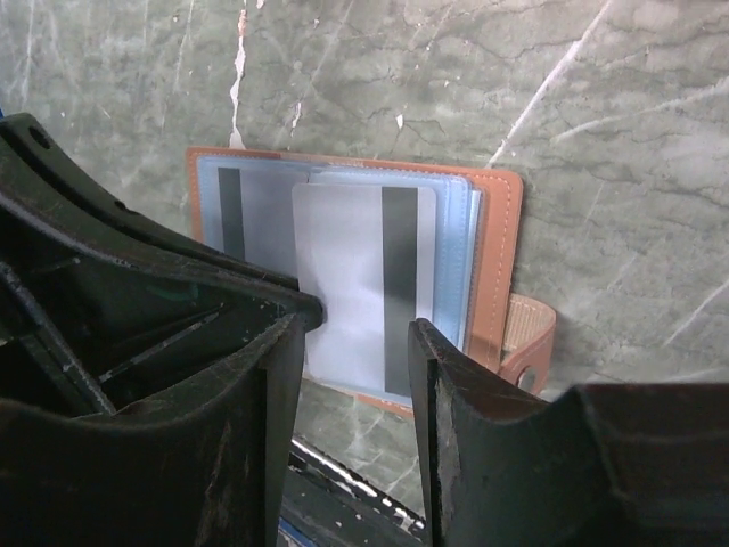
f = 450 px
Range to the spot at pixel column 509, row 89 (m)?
0.141 metres
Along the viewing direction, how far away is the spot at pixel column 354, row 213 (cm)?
16.9 centimetres
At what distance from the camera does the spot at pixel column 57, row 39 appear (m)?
0.261 metres
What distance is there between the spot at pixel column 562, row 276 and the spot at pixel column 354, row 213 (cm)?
7.6 centimetres
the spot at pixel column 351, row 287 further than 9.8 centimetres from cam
yep
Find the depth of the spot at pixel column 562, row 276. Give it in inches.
5.8 inches
